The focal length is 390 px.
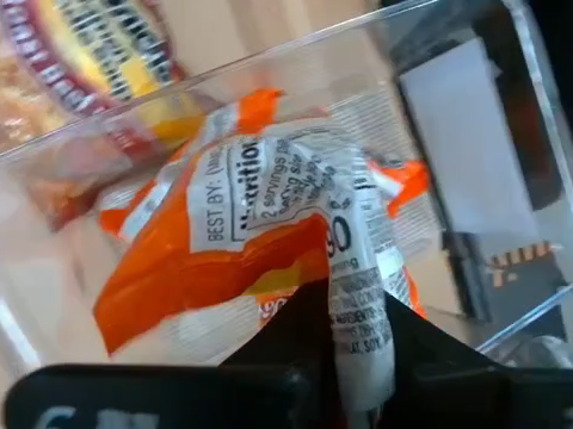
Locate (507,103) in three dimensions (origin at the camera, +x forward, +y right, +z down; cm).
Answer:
(19.5, 11.4, -5.7)

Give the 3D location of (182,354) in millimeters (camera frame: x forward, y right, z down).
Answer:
(237, -64, 86)

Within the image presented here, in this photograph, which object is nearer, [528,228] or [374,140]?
[528,228]

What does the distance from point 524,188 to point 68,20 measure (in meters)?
0.248

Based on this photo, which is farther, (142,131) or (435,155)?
(435,155)

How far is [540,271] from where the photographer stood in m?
0.213

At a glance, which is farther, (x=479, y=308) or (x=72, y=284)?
(x=479, y=308)

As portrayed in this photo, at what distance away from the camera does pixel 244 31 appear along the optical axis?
0.791 feet

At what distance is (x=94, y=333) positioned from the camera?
22.6 cm

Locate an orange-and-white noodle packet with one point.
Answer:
[246,238]

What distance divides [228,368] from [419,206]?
0.868 feet

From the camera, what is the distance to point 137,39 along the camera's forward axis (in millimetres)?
196

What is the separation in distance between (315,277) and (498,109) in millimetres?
162

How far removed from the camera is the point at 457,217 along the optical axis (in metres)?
0.263

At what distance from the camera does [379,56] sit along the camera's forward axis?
10.51 inches

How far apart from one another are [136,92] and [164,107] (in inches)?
0.58

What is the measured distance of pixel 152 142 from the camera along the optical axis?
0.206 meters

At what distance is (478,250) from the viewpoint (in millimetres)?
259
